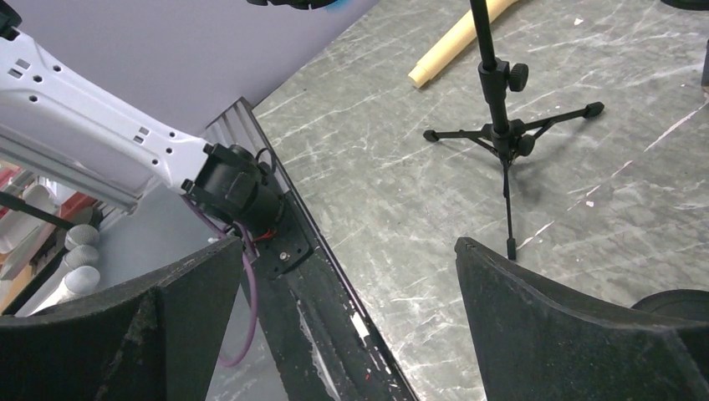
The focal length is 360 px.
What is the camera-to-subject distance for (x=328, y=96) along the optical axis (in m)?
0.607

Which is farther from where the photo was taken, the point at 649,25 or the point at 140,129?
the point at 649,25

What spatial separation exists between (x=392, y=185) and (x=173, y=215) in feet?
1.346

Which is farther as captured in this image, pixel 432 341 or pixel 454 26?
pixel 454 26

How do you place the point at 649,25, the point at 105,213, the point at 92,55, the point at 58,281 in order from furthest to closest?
the point at 105,213
the point at 58,281
the point at 92,55
the point at 649,25

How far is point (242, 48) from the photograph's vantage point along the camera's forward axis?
652 millimetres

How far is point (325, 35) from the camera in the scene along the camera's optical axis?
2.322ft

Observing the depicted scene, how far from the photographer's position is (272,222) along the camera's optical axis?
19.94 inches

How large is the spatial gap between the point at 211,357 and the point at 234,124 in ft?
2.053

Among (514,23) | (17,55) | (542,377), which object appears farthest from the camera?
(514,23)

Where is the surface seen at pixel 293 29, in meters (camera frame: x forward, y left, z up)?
(0.671, 0.125, 0.314)

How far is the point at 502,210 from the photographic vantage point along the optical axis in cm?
39.7

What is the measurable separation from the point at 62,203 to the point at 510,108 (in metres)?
0.915

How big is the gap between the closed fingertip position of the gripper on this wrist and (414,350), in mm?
269

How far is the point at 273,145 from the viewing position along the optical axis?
613 mm

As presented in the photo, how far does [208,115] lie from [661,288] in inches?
28.51

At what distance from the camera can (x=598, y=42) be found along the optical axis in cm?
43.7

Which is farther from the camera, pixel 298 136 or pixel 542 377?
pixel 298 136

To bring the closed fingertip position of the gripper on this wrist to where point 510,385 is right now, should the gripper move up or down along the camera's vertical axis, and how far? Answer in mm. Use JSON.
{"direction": "down", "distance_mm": 30}

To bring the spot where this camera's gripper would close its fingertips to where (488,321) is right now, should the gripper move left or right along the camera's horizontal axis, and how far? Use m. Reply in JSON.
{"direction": "right", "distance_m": 0.044}

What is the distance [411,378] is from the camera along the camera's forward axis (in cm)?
36.2

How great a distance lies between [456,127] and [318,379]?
346mm

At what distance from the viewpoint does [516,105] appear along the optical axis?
0.447 m

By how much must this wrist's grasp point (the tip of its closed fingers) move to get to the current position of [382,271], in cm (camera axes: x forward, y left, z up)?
(27.7, -3.1, -6.7)

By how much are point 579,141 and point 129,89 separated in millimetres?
674

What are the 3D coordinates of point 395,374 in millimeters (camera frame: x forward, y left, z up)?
(369, -35, -180)

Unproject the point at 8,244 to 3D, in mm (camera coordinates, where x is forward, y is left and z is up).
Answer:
(835, 819, -106)
